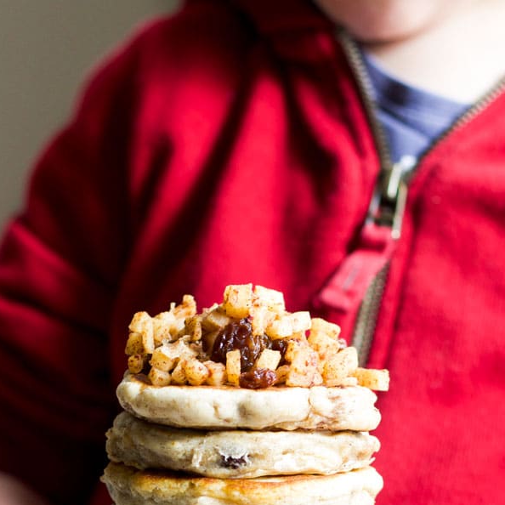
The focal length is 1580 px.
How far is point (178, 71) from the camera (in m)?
0.65
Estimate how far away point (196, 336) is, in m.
0.47
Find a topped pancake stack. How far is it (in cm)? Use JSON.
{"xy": [238, 499], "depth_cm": 44.4}
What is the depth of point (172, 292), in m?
0.61
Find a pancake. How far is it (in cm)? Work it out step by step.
Location: (243, 496)
Edges: (108, 491), (373, 500)
Size in pixels = sqrt((373 - 108)^2 + (500 - 491)^2) = 265 px
Actual size: about 7.5 cm
Depth = focal length * actual size / size in pixels = 1580 * 7.5 / 265 = 44.7 cm
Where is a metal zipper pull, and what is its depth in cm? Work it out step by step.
Location: (369, 244)
Edges: (337, 321), (411, 157)
Size in pixels = sqrt((411 - 337)^2 + (321 - 157)^2) = 180 px
Actual size: about 6.7 cm
Depth = focal length * actual size / size in pixels = 1580 * 6.7 / 180 = 58.8 cm
